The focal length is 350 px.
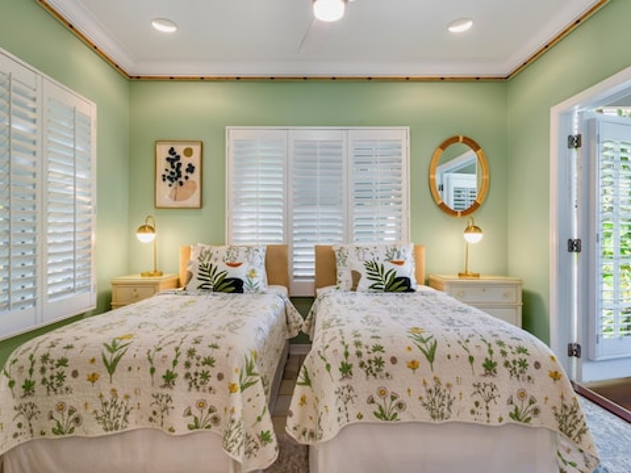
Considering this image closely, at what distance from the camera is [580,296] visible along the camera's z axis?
2.87m

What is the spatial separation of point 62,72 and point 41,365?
2276 mm

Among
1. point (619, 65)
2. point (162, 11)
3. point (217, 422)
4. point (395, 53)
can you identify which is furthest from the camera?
point (395, 53)

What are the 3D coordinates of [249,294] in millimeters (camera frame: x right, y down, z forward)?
(-544, 479, 2836)

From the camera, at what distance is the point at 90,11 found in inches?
107

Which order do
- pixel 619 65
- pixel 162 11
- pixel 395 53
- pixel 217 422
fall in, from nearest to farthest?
pixel 217 422
pixel 619 65
pixel 162 11
pixel 395 53

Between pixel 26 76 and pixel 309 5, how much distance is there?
201 cm

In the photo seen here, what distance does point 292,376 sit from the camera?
3022mm

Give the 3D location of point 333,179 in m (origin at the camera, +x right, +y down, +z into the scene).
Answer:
(0.18, -0.59, 3.58)

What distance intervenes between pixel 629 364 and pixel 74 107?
5.01 meters

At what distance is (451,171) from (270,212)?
1.95 metres

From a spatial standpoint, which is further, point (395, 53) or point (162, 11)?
point (395, 53)

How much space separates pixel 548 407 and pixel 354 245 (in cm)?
209

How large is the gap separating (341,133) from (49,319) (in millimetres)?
2930

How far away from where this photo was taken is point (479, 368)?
1.54 m

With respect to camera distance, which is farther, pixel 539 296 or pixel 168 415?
pixel 539 296

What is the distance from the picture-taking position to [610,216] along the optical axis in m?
2.85

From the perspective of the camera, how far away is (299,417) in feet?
5.07

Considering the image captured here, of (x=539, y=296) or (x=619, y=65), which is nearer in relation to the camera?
(x=619, y=65)

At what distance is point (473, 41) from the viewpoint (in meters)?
3.15

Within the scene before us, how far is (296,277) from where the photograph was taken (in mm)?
3546

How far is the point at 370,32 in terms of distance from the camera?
9.77 ft

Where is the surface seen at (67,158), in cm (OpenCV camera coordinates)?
(-190, -60, 266)
